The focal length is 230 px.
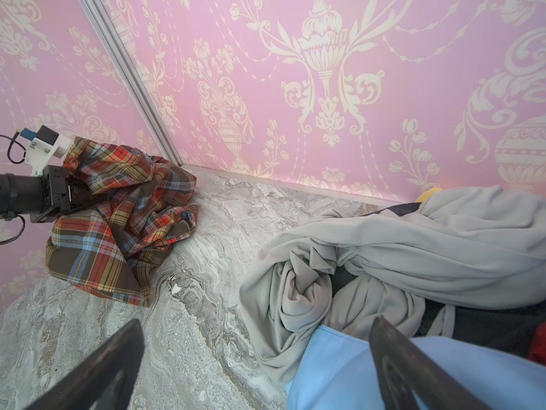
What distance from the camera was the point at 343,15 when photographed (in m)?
0.332

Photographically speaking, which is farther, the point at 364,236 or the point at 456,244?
the point at 364,236

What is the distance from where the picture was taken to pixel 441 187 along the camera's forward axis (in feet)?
1.374

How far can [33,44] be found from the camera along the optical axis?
0.482 meters

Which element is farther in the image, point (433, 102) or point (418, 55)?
point (433, 102)

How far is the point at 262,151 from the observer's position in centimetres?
58.5

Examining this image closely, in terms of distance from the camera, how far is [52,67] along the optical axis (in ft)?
1.698

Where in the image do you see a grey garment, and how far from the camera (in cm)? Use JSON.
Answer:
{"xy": [421, 255], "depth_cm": 26.0}

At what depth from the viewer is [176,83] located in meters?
0.596

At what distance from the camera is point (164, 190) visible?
1.662ft

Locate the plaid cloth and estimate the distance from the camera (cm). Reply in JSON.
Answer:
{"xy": [124, 219], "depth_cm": 41.3}

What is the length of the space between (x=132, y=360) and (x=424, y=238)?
0.910 feet

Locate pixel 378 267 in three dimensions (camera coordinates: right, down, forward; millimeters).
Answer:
(127, 71, 292)

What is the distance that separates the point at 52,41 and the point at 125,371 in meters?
0.779

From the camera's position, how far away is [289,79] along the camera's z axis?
43.1cm

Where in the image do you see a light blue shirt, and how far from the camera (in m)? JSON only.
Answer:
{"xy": [350, 372], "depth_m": 0.185}

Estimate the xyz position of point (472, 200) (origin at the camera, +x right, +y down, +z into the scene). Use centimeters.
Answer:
(22.5, -0.5, 28.0)

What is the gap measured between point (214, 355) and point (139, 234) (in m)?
0.270

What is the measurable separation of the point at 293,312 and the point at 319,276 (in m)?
0.085

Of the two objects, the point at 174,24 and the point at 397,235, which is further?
the point at 174,24
